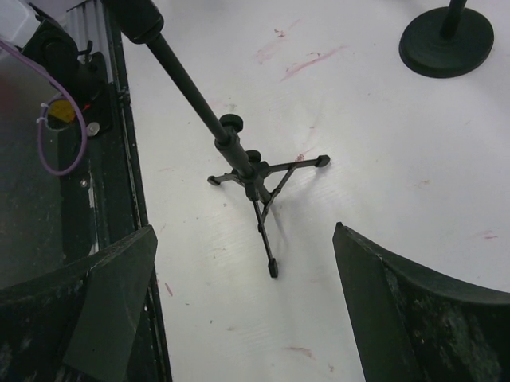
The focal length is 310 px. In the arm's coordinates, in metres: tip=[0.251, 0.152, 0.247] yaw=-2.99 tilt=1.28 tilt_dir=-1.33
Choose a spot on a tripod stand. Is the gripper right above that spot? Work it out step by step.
Tripod stand: pixel (140, 20)
Going straight down, the gripper lands at: (304, 285)
Error right in the image ≈ -0.036 m
Error up in the image ≈ 0.093 m
Image right, in the arm's axes = (cos(yaw), sin(yaw)) = (cos(-2.99), sin(-2.99)) = (-0.989, -0.151)
Image up, in the arm's axes = (-sin(yaw), cos(yaw)) = (0.151, -0.989)
Move = error right · image right + error up · image up = -0.036 · (-0.989, -0.151) + 0.093 · (0.151, -0.989) = (0.050, -0.087) m
Goal = tip + move = (0.251, 0.152) + (0.050, -0.087) = (0.301, 0.065) m
Distance to move = √(0.050² + (-0.087)²) = 0.100 m
Lined up (within 0.02 m)? 0.100 ≥ 0.02, so no
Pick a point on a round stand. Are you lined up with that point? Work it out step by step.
Round stand: pixel (434, 56)
Going straight down, the gripper lands at: (304, 285)
Error right in the image ≈ 0.189 m
Error up in the image ≈ 0.278 m
Image right, in the arm's axes = (cos(yaw), sin(yaw)) = (cos(-2.99), sin(-2.99)) = (-0.989, -0.151)
Image up, in the arm's axes = (-sin(yaw), cos(yaw)) = (0.151, -0.989)
Move = error right · image right + error up · image up = 0.189 · (-0.989, -0.151) + 0.278 · (0.151, -0.989) = (-0.145, -0.303) m
Goal = tip + move = (0.251, 0.152) + (-0.145, -0.303) = (0.106, -0.151) m
Distance to move = √((-0.145)² + (-0.303)²) = 0.336 m
Lined up (within 0.02 m)? 0.336 ≥ 0.02, so no
